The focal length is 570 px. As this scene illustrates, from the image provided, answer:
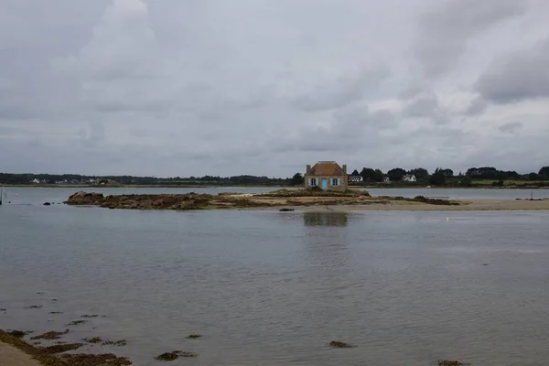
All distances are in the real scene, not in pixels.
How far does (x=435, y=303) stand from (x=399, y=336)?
3.19m

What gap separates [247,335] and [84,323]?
3.36 m

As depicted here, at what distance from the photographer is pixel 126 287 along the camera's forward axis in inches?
599

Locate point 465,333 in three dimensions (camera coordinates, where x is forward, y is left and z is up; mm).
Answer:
(10578, -3567, -2814)

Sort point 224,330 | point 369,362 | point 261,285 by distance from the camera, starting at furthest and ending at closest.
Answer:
point 261,285, point 224,330, point 369,362

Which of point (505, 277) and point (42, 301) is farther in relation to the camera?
point (505, 277)

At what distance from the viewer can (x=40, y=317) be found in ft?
38.3

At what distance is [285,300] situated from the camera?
44.4 ft

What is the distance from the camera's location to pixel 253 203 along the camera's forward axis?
58.9 metres

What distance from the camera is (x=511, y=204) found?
63.8 m

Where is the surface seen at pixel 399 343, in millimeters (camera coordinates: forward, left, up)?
(9969, -2201, -2829)

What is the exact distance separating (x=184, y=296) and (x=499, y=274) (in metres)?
9.82

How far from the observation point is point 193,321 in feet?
37.8

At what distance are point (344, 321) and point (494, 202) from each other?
2425 inches

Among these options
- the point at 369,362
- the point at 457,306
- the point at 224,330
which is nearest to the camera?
the point at 369,362

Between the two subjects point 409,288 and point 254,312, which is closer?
point 254,312

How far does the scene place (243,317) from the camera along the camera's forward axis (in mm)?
11906

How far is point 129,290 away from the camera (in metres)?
14.8

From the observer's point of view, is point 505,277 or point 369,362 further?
point 505,277

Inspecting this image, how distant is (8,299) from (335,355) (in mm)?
8499

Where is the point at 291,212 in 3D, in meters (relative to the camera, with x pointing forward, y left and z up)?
(50.19, -1.50, -2.64)

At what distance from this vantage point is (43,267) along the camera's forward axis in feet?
61.3

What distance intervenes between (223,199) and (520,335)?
53824 millimetres
